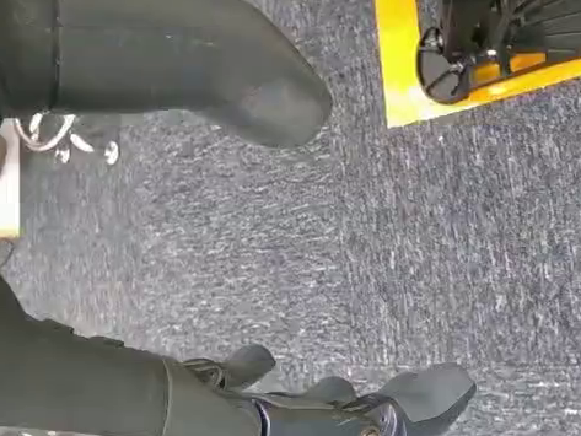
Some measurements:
- So how far away from us is the spot at pixel x=119, y=254 in this picture in cm?
- 107.4 cm
- distance camera the spot at pixel x=490, y=27
[cm]
- 54.4 cm
- Please report the distance between the lens and the spot at pixel x=145, y=295. [cm]
- 101.7 cm
- the spot at pixel x=257, y=198 further from lens than the spot at pixel x=369, y=284
Write 1 for yes and 0 for no.
- 1
- What's the z-distance of the spot at pixel x=538, y=351 from the camera in cm?
- 54.8 cm
- What's the distance from my viewpoint to the spot at pixel x=337, y=318 in cm?
- 72.2 cm
